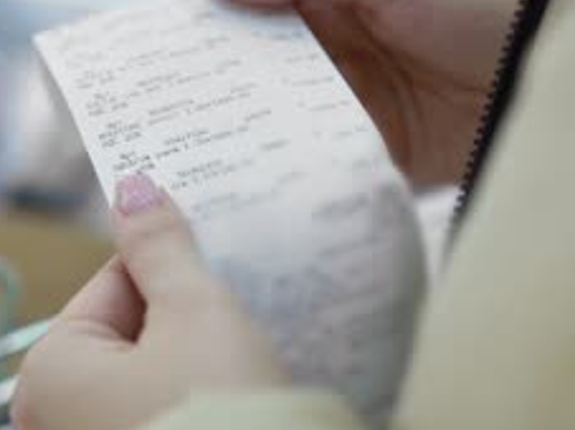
From the camera, how far is the receipt seen at x=259, y=173?
469 millimeters
